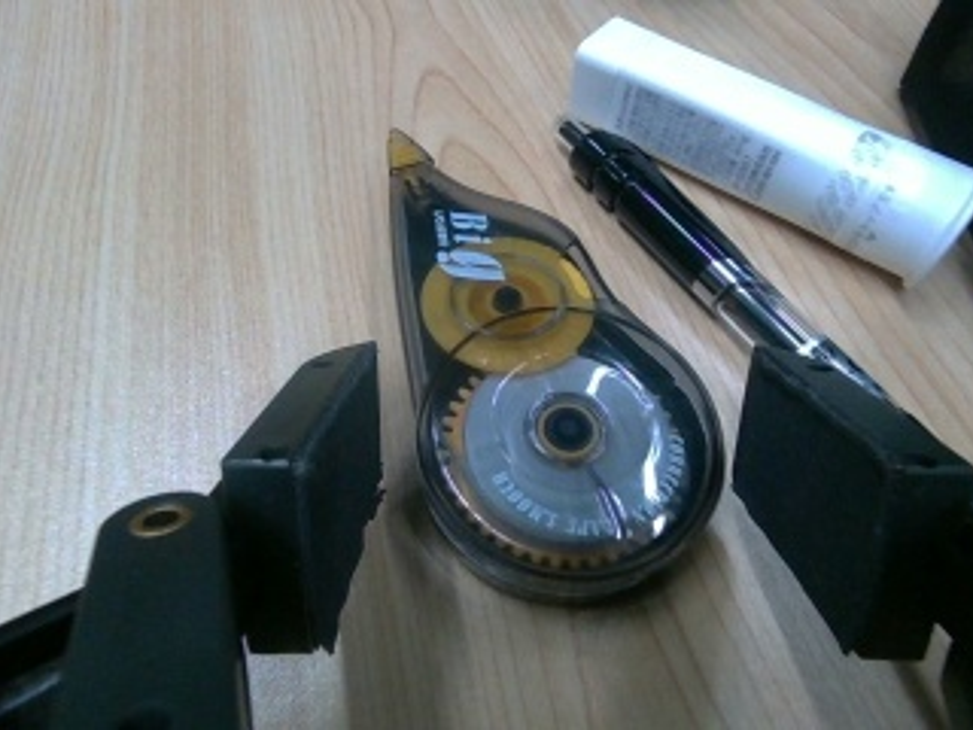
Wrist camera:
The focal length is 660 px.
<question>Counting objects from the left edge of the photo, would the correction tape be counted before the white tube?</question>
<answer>yes</answer>
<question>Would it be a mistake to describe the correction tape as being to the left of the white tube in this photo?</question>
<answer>no</answer>
